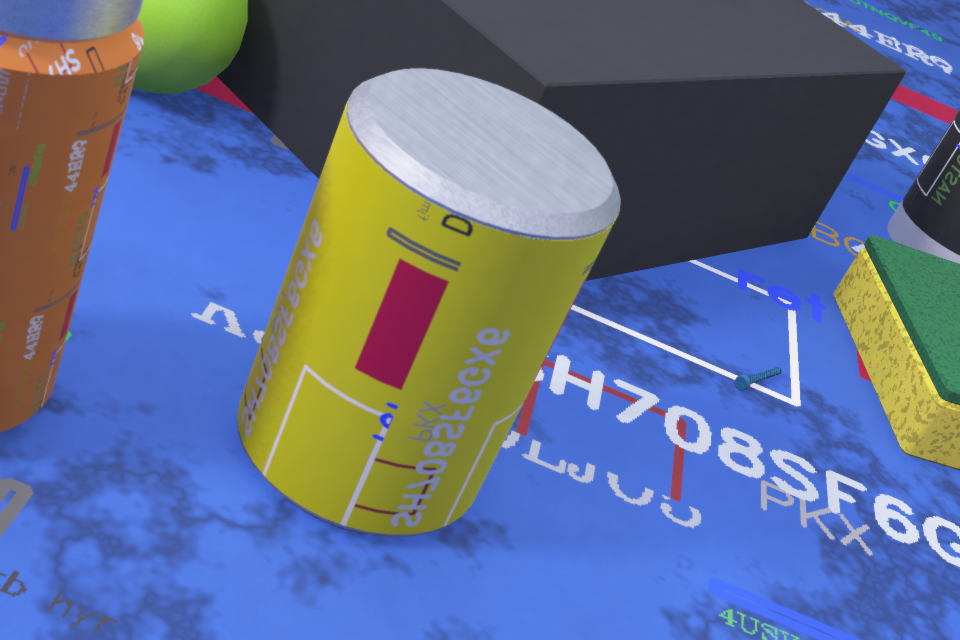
### how far away is the box at (631, 76) from the can at (421, 299)
17.4 cm.

### how far away is the spot at (350, 336) from the spot at (816, 29)
34.3 cm.

### how far away is the spot at (479, 146) from the bolt at (747, 381)
21.0 cm.

### how far away is the spot at (953, 256) from the spot at (635, 458)
28.8 cm.

